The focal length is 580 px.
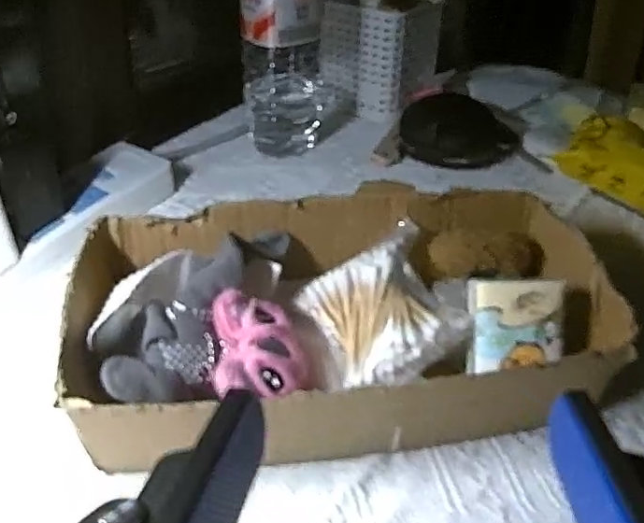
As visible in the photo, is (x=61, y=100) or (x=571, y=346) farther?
(x=61, y=100)

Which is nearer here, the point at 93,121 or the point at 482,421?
the point at 482,421

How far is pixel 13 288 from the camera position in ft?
1.131

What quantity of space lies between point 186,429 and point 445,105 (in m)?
0.365

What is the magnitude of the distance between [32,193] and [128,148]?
0.414 feet

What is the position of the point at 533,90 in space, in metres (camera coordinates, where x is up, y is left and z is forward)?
(0.177, -0.213, 0.538)

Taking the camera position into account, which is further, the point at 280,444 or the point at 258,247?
the point at 258,247

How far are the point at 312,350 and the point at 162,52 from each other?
0.367 m

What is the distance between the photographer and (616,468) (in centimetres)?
8.4

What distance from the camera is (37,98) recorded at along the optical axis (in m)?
0.456

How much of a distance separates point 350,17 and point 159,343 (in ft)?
1.251

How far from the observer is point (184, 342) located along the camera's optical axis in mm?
259

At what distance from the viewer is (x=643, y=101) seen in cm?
46.3

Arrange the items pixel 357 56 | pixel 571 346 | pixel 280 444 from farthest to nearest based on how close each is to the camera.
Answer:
pixel 357 56, pixel 571 346, pixel 280 444

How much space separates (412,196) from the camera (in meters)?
0.322

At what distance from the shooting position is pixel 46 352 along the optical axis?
31.5 cm

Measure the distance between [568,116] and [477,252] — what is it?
0.291m

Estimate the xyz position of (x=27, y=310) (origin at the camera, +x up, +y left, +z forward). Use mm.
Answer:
(-32, 195, 341)

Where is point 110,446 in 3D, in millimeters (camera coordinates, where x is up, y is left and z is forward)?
(-81, 96, 234)

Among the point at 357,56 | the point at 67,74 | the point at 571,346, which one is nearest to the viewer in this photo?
the point at 571,346

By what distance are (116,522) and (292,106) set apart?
43.2cm

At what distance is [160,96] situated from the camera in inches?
21.15

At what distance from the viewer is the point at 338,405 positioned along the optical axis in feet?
0.735
